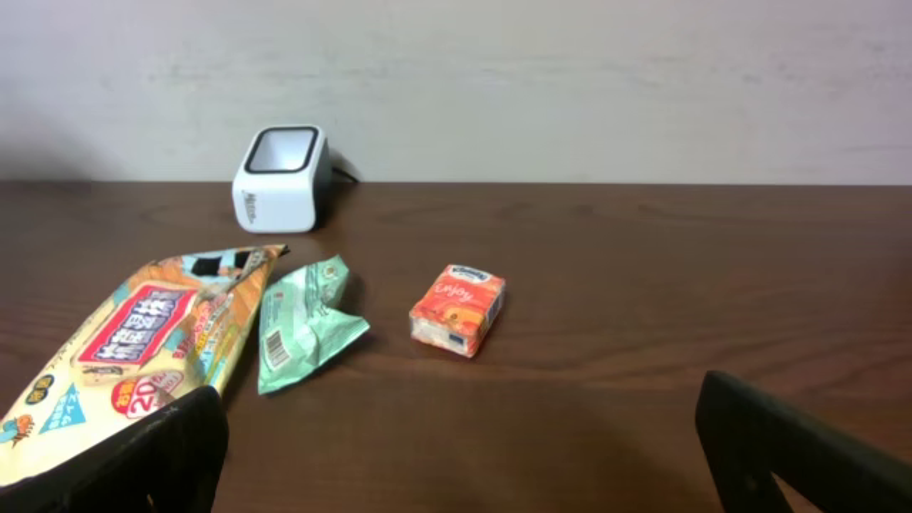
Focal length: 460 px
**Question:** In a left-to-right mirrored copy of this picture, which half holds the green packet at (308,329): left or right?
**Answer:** right

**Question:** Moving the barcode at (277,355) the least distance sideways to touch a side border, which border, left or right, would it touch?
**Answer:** left

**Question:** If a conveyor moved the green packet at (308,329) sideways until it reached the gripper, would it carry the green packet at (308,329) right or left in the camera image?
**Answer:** right

